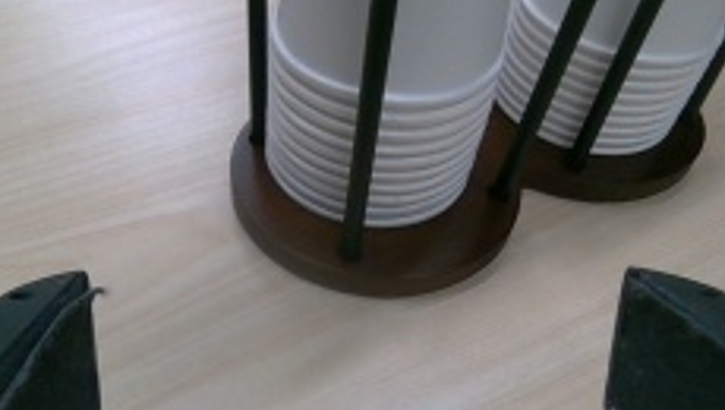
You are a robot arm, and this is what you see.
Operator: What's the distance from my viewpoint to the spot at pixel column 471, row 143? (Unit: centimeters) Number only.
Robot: 23.1
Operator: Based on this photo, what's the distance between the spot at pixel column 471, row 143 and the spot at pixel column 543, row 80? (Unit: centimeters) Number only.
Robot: 2.9
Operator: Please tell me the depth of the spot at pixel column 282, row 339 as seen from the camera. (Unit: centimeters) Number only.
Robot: 21.2
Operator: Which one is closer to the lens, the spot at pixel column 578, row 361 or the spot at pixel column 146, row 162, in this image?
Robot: spot at pixel column 578, row 361
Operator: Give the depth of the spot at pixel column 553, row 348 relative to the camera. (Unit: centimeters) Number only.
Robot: 22.4
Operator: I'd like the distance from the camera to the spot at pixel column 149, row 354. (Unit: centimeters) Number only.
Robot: 20.1
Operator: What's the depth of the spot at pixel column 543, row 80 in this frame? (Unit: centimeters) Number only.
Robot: 21.9
